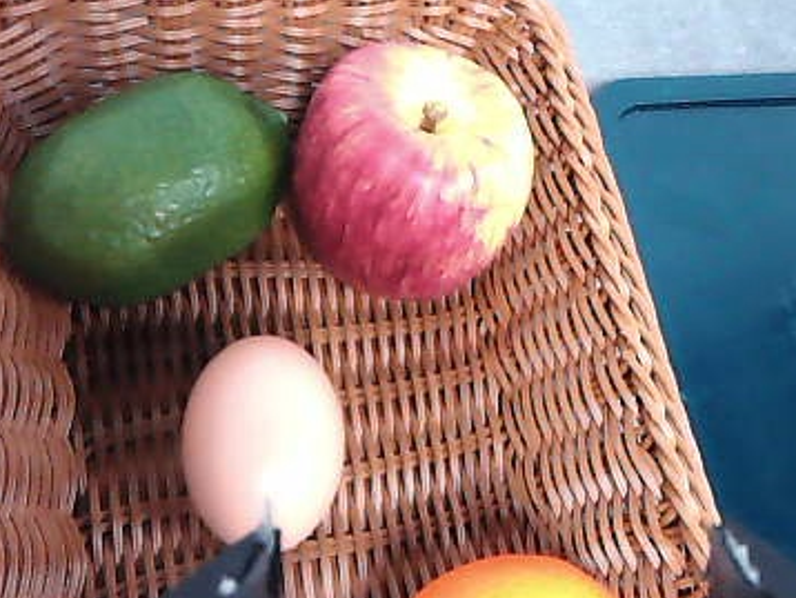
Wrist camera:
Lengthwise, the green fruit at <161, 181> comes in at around 3.3 inches.
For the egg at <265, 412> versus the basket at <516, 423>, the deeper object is the basket.
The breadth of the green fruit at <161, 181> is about 2.0 inches.
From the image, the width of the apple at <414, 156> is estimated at 2.6 inches.
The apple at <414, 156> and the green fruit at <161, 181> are 2.6 inches apart.
